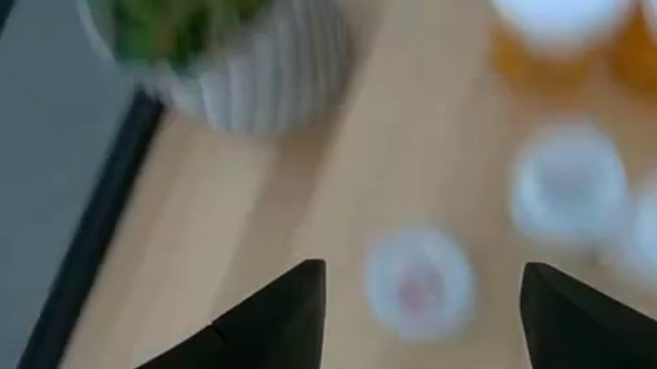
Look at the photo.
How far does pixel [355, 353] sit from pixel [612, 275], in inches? I get 4.0 in.
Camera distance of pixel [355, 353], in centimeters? About 20.9 cm.
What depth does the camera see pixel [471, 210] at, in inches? About 8.2 in.
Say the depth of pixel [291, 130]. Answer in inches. Maybe 15.5 in.
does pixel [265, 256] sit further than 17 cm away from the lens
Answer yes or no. yes
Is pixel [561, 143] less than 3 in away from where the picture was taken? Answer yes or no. no
